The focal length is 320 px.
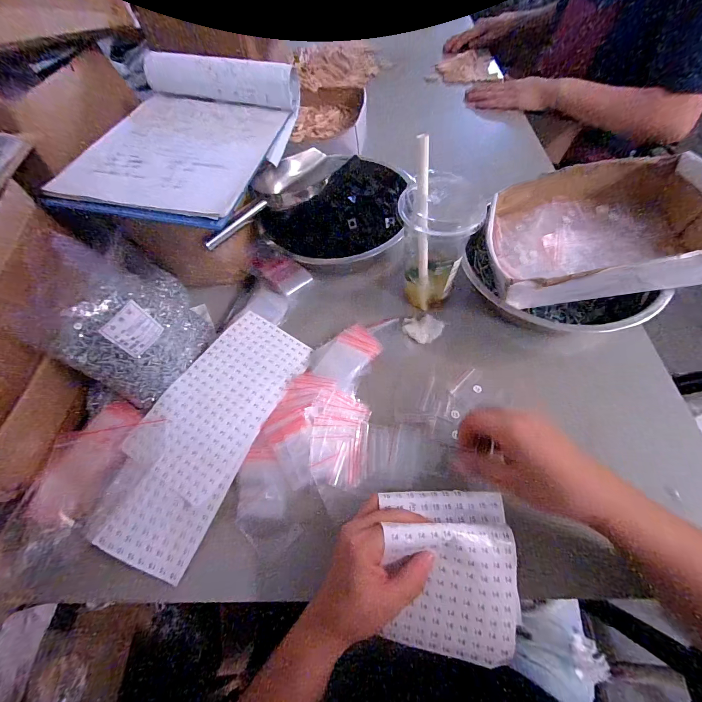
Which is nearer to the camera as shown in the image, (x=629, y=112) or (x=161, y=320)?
(x=161, y=320)

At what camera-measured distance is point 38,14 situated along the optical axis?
1.251ft

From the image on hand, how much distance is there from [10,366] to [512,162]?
2.830 ft

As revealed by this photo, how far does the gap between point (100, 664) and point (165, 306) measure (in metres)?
0.410

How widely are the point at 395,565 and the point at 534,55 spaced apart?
112.1cm

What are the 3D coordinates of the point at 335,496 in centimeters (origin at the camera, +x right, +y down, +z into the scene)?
(-1.7, 16.2, 35.7)

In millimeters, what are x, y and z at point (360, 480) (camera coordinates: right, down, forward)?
(10, 148, 364)

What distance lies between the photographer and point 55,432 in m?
0.349

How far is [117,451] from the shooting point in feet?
1.202

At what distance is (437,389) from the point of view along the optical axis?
41.0 centimetres

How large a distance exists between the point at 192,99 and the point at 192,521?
22.40 inches

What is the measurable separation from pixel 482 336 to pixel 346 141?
464mm

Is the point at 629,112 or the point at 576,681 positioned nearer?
the point at 576,681

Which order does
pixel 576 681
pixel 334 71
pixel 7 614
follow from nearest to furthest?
pixel 7 614
pixel 576 681
pixel 334 71

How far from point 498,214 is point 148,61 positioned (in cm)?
55.2

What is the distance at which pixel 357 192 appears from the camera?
483 millimetres

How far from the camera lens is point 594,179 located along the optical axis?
0.424 m

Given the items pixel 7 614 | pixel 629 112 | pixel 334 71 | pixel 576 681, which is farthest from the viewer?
pixel 334 71

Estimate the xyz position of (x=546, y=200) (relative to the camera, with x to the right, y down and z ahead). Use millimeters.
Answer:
(276, -212, 450)

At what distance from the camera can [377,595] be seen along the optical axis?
272 millimetres

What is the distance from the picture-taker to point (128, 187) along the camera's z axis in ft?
1.218

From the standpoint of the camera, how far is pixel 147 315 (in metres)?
0.351

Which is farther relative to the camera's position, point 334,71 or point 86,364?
point 334,71
